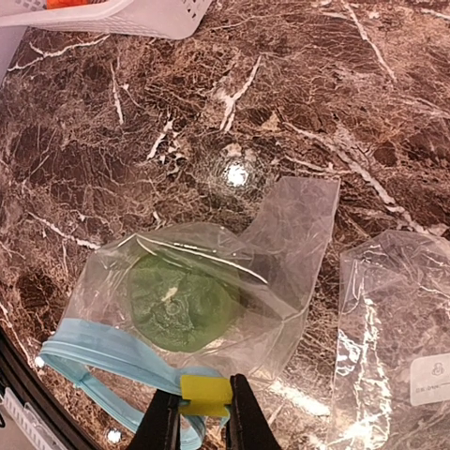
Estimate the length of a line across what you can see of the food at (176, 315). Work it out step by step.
Real size ≈ 4.9 cm
Endpoints: (168, 350), (188, 267)
Size in pixels = √((188 - 168)² + (350 - 267)²) = 85 px
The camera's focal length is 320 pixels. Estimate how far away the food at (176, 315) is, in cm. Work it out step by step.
Distance from the camera = focal length · real size / size in pixels = 320 · 4.9 / 85 = 18.4 cm
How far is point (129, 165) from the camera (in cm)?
28.4
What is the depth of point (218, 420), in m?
0.068
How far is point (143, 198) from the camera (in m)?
0.272
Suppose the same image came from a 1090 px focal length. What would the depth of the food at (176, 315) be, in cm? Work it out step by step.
Distance from the camera = focal length · real size / size in pixels = 1090 · 4.9 / 85 = 62.8 cm
